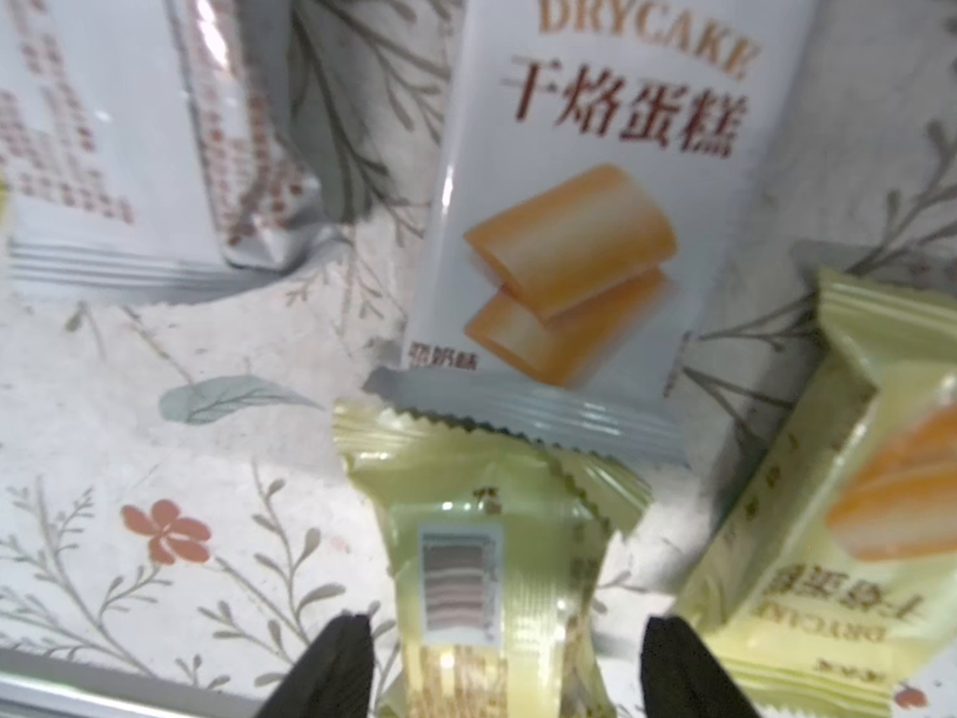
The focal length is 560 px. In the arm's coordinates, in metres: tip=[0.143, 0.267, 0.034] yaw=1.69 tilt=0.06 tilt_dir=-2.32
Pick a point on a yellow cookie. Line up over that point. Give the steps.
Yellow cookie: at (490, 528)
Spot straight below the gripper: (517, 617)
Offset right in the image: about -0.005 m
Offset up in the image: about 0.018 m
Image right, in the arm's axes = (cos(yaw), sin(yaw)) = (cos(1.69), sin(1.69)) = (-0.119, 0.993)
Image up, in the arm's axes = (-sin(yaw), cos(yaw)) = (-0.993, -0.119)
Move = offset right * image right + offset up * image up = -0.005 * (-0.119, 0.993) + 0.018 * (-0.993, -0.119) = (-0.017, -0.007) m
Goal = tip + move = (0.143, 0.267) + (-0.017, -0.007) = (0.126, 0.260) m
Distance to move = sqrt((-0.017)^2 + (-0.007)^2) = 0.018 m
Already lined up (within 0.02 m)? 0.018 < 0.02, so yes
